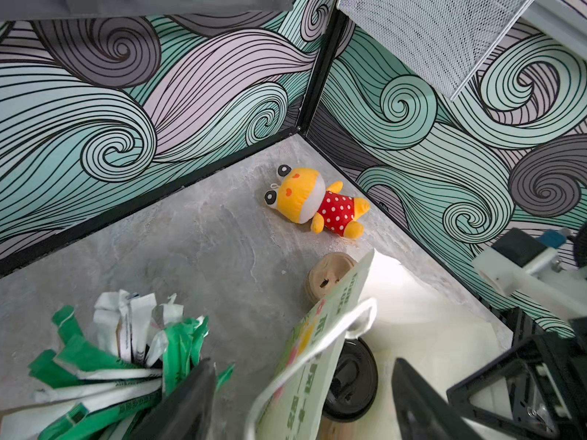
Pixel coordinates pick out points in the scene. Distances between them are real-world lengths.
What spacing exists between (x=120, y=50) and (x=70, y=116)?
4.01 inches

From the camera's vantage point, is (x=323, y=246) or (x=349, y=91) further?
(x=349, y=91)

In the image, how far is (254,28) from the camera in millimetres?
446

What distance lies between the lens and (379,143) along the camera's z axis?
638mm

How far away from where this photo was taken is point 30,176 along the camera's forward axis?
13.52 inches

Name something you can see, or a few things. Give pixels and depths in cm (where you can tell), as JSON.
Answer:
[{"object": "yellow toy", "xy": [314, 202], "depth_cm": 49.6}, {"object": "black cup lid", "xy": [357, 380]}]

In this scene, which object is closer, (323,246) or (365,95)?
(323,246)

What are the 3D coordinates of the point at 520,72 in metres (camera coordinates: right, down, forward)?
(0.391, -0.238, 0.413)

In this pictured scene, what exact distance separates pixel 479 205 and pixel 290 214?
437mm

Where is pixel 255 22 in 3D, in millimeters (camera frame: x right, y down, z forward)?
(-65, -319, 438)

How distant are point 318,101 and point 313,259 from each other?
43.5 cm

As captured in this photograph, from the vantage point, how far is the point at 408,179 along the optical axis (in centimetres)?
62.9

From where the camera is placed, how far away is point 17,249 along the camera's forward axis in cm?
38.6

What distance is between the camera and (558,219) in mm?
466

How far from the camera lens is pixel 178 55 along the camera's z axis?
1.258 ft

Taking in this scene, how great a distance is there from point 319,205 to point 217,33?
0.322m

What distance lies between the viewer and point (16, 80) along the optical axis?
280 millimetres

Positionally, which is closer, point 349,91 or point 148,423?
point 148,423
